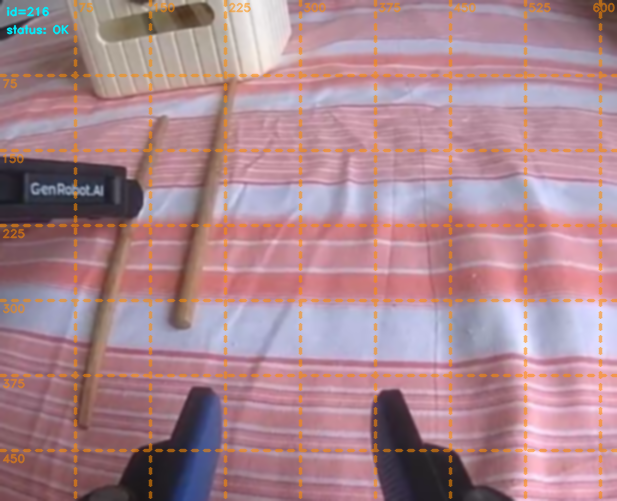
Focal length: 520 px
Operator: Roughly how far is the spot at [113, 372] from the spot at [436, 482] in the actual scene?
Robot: 14.6 centimeters
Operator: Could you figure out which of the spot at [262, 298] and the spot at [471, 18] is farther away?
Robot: the spot at [471, 18]
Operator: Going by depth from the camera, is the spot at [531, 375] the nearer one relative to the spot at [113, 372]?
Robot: yes
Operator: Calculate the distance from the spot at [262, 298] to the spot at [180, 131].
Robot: 17.0 centimeters
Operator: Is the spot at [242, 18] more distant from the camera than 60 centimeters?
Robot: no
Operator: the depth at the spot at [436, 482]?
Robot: 7.9 centimeters
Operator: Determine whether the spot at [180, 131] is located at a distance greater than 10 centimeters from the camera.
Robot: yes
